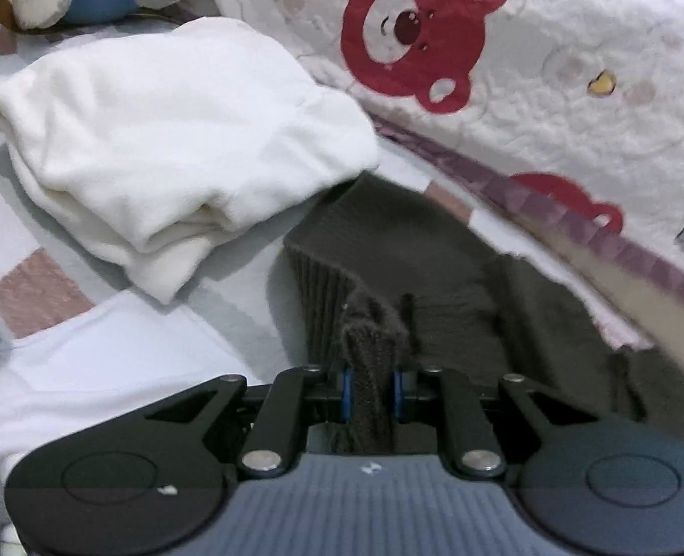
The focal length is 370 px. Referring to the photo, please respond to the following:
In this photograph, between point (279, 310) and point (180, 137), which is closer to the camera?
point (180, 137)

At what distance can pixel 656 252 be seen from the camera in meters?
0.420

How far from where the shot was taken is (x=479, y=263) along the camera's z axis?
34.7 centimetres

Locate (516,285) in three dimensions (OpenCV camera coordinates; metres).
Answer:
(0.149, 0.007, 0.296)

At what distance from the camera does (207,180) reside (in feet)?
0.607

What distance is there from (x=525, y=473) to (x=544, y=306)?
28.6 centimetres

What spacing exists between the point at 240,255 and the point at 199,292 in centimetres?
4.5

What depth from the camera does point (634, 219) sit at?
0.417 metres

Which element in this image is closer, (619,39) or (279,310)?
(279,310)

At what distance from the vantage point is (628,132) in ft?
1.190

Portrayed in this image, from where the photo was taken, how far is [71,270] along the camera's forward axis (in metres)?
0.184

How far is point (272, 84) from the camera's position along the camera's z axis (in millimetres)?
297

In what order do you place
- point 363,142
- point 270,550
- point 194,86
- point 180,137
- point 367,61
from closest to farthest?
point 270,550 → point 180,137 → point 194,86 → point 363,142 → point 367,61

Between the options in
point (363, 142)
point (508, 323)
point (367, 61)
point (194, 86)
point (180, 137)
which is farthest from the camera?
point (367, 61)

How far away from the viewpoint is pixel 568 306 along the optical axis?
32.0cm

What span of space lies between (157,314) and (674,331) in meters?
0.751

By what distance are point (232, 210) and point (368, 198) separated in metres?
0.137

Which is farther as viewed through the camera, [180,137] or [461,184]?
[461,184]

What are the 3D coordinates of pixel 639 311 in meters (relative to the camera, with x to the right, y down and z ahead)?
(0.501, 0.063, 0.482)

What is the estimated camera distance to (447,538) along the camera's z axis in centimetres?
4.4

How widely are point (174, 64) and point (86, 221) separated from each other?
0.480 ft

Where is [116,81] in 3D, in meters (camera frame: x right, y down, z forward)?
(-0.163, -0.135, 0.201)

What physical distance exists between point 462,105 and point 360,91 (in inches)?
5.91
